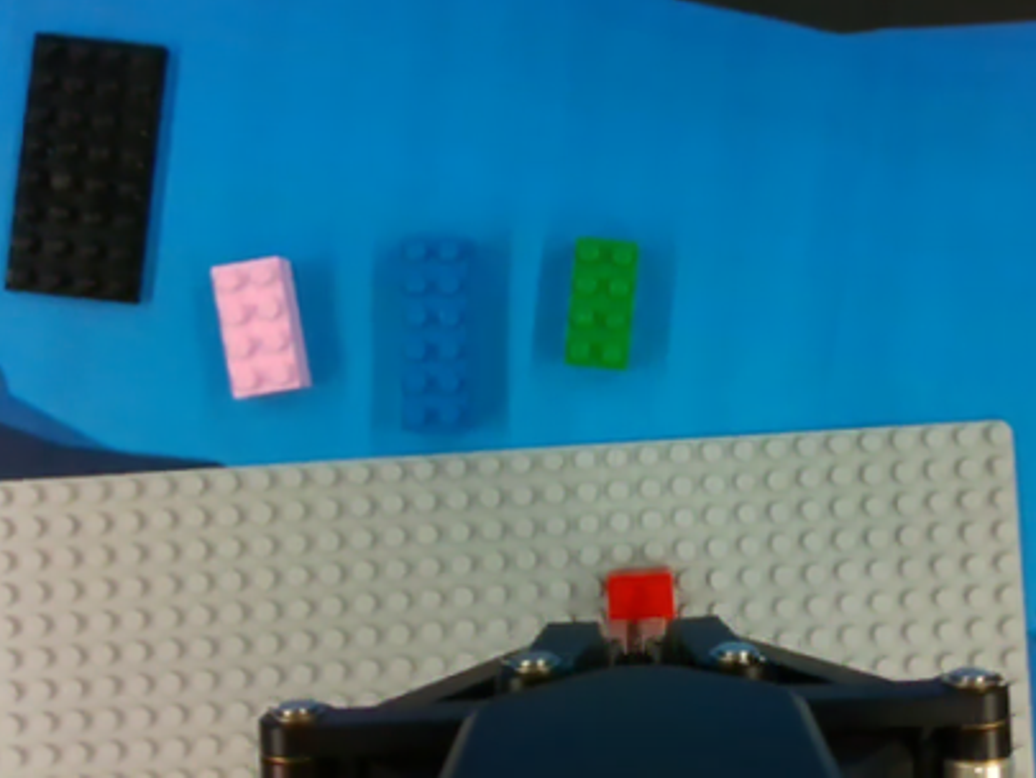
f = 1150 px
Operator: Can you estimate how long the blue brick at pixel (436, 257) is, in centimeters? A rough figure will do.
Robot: 5 cm.
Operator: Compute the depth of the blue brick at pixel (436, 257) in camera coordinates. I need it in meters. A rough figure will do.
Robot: 0.29 m.
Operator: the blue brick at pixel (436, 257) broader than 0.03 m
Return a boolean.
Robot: False
